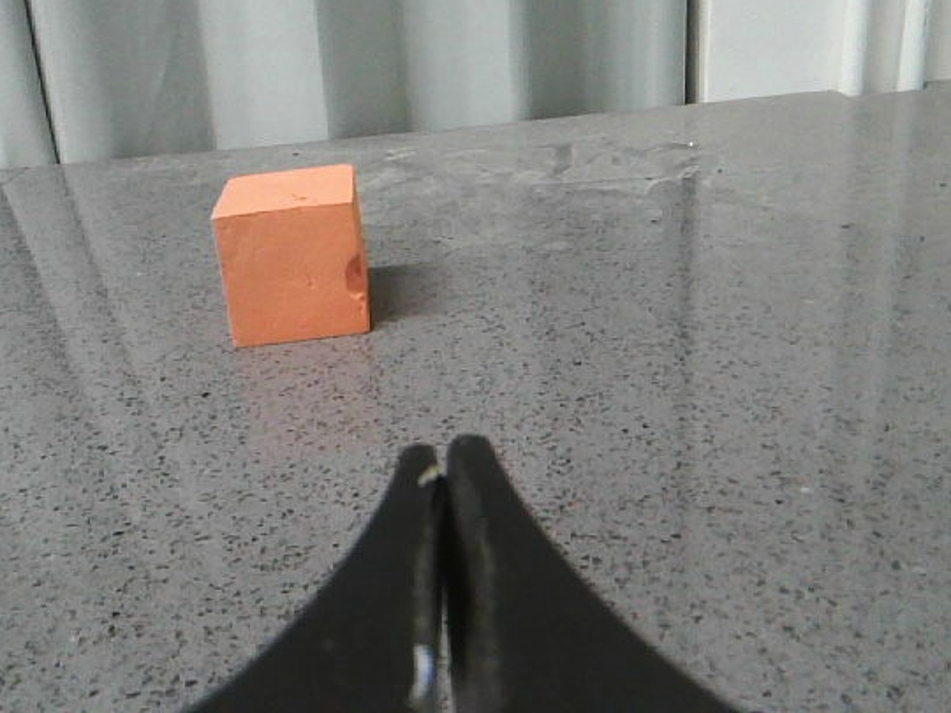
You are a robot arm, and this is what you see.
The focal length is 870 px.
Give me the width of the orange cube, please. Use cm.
Roughly 6.1cm.
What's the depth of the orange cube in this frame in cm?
Roughly 36.3cm.
